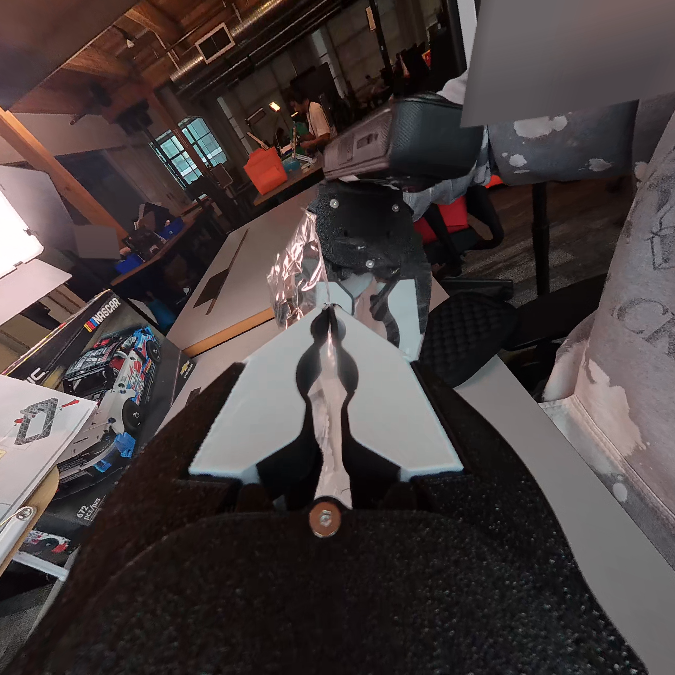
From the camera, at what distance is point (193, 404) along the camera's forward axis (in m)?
0.080

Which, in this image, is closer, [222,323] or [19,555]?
[19,555]

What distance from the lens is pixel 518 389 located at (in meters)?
0.338

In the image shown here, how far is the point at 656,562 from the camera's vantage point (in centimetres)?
20.7

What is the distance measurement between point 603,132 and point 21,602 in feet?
8.511

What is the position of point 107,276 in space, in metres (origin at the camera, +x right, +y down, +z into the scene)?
(-2.338, -0.619, 2.873)

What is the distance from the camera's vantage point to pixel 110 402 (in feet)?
1.825

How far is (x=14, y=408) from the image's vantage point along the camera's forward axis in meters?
0.384

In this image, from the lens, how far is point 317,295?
0.182 meters

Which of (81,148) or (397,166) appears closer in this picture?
(397,166)

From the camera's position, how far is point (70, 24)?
2.548 m

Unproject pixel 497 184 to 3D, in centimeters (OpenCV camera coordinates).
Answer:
(116.3, -111.2, 205.8)

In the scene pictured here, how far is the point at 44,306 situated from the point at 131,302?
2.678 metres

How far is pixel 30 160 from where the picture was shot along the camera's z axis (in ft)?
10.097

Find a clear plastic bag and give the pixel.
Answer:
(296, 263)

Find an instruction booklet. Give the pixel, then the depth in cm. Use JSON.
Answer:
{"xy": [33, 431], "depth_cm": 38.3}

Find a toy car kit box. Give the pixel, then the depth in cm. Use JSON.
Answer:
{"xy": [109, 383], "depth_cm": 56.4}

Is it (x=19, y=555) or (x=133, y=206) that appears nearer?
(x=19, y=555)

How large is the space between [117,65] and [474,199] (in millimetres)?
6620
